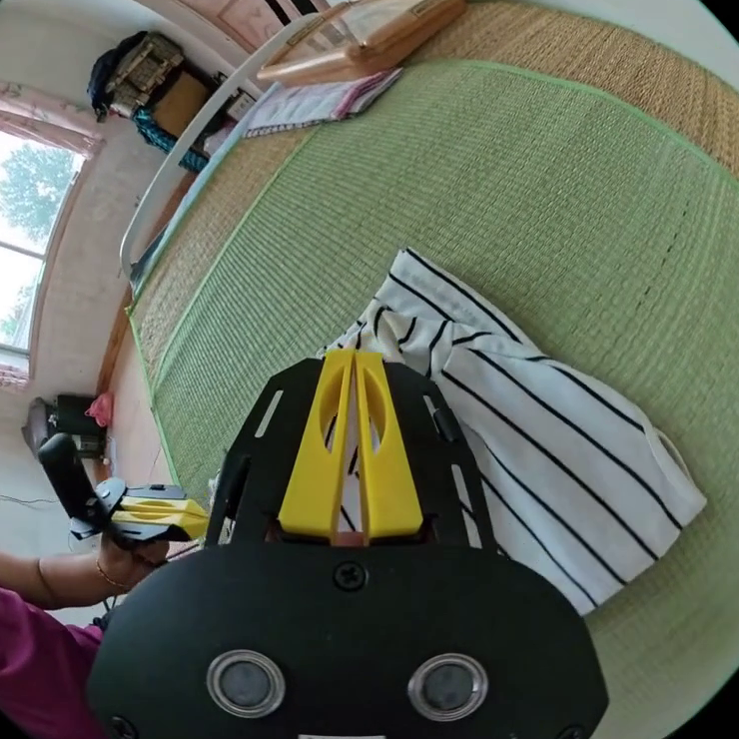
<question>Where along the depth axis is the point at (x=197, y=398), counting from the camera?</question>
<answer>0.436 metres.</answer>
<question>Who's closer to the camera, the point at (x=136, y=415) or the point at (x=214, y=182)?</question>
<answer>The point at (x=214, y=182).</answer>
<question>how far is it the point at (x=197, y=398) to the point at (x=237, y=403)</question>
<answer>0.122 metres.</answer>
